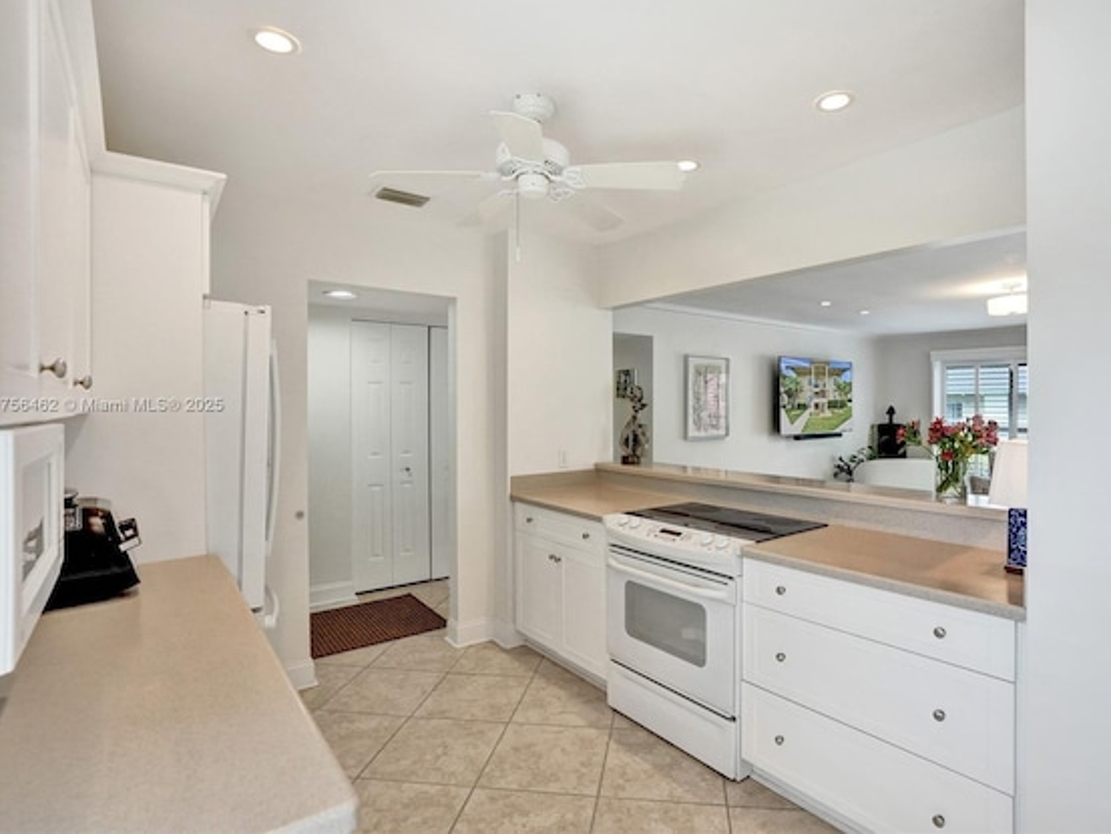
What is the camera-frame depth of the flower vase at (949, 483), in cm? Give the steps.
Edge pixels: (953, 458), (953, 501)
Physical size parallel to the image plane ≈ 16.9 cm
Apparent size = 501 - 458 = 43 px
Focal length ≈ 600 px
Distance from the camera = focal length · physical size / apparent size = 600 · 16.9 / 43 = 235.8 cm
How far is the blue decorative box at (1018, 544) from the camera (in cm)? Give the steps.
Edge pixels: (1018, 508), (1016, 572)
Physical size parallel to the image plane ≈ 20.5 cm
Apparent size = √((1018 - 1016)² + (572 - 508)²) = 64 px
Distance from the camera = focal length · physical size / apparent size = 600 · 20.5 / 64 = 192.2 cm
